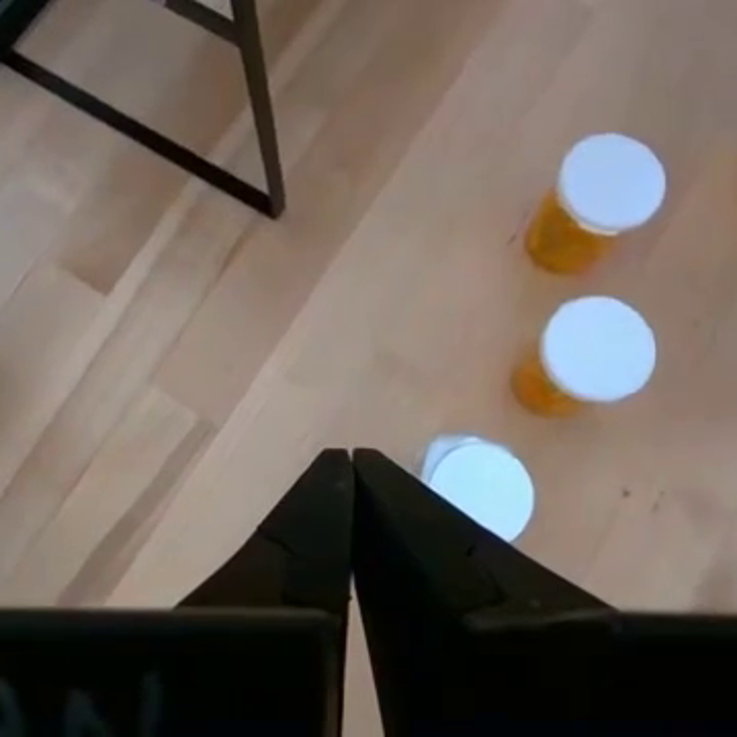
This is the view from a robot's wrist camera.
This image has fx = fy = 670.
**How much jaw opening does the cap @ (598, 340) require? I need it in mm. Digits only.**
47

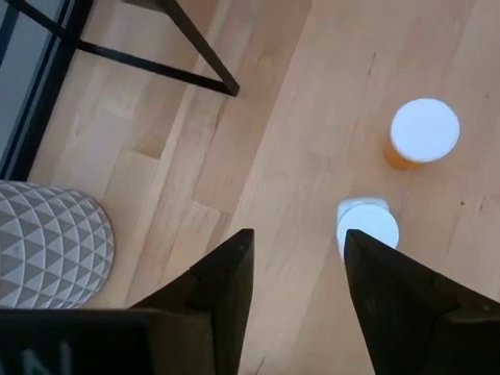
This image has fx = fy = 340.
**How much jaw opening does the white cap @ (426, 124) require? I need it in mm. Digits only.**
46

